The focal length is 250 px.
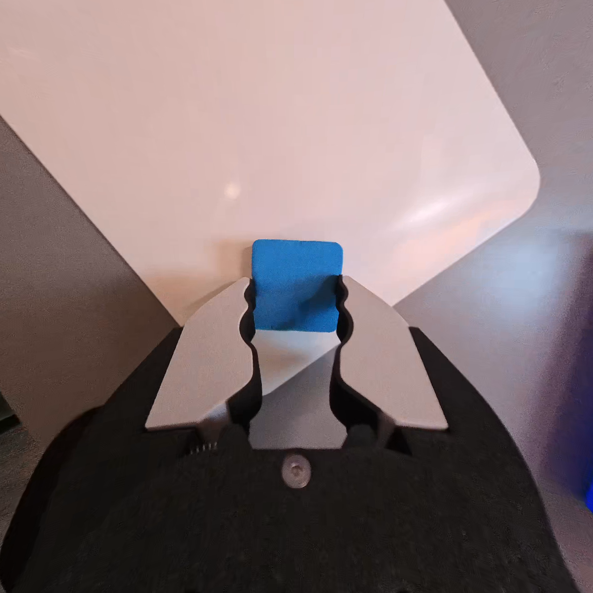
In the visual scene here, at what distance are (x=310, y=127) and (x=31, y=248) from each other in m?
0.187

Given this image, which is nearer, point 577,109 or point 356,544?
point 356,544

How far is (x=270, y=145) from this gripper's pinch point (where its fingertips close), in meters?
0.082

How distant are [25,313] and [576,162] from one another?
353 mm

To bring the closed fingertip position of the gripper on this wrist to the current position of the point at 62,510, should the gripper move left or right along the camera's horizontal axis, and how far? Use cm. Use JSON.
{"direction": "left", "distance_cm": 4.4}

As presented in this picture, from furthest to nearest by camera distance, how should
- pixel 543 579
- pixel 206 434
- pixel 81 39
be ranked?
1. pixel 81 39
2. pixel 206 434
3. pixel 543 579

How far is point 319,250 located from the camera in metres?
0.132

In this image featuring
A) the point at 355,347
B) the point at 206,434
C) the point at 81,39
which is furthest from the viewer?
the point at 81,39

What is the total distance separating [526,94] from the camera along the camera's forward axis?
140 millimetres

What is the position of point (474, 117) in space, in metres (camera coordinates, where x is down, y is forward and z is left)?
(-0.102, 0.142, -0.102)

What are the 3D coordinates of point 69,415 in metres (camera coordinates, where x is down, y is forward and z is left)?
(0.083, 0.173, 0.158)

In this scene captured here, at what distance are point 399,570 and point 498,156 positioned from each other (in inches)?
7.60

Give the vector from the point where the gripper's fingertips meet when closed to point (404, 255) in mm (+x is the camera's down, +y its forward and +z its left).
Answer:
(-17, 11, -67)

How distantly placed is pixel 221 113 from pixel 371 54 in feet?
0.293

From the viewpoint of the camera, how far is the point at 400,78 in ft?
0.458

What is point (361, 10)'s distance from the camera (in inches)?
5.30

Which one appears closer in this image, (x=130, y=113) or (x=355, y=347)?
(x=355, y=347)

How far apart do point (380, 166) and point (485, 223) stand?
0.240 feet

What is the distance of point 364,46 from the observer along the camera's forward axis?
137 millimetres

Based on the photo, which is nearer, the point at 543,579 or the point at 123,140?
the point at 543,579

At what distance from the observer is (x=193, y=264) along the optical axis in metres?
0.156

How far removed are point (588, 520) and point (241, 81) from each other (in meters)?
0.381

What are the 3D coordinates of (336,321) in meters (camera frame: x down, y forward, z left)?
(0.014, 0.139, -0.022)

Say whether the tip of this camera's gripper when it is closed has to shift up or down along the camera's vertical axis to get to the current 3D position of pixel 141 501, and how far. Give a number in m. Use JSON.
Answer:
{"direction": "down", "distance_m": 0.046}

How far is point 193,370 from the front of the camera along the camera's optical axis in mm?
75

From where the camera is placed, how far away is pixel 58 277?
0.158 meters

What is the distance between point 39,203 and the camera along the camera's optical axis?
151 millimetres
